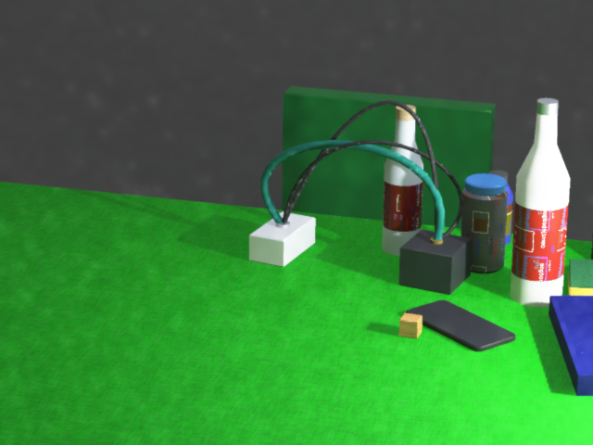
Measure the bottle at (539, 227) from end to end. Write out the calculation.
Real size ≈ 30.7 cm
Endpoints: (535, 306), (547, 98)
Apparent size = √((547 - 535)² + (306 - 98)²) = 208 px
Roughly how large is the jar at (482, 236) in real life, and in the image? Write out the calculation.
Real size ≈ 15.0 cm
Endpoints: (481, 273), (486, 174)
Apparent size = √((486 - 481)² + (273 - 174)²) = 99 px
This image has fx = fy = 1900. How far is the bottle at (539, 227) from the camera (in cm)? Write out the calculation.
Distance from the camera = focal length × real size / apparent size = 1900 × 30.7 / 208 = 280.4 cm
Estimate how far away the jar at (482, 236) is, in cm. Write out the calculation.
Distance from the camera = focal length × real size / apparent size = 1900 × 15.0 / 99 = 287.9 cm
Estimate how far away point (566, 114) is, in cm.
579.4
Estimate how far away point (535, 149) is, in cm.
270.2
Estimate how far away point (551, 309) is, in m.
2.702
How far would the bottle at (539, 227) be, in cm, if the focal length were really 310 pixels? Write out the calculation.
Distance from the camera = focal length × real size / apparent size = 310 × 30.7 / 208 = 45.8 cm
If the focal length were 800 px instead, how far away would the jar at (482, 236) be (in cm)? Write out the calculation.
Distance from the camera = focal length × real size / apparent size = 800 × 15.0 / 99 = 121.2 cm
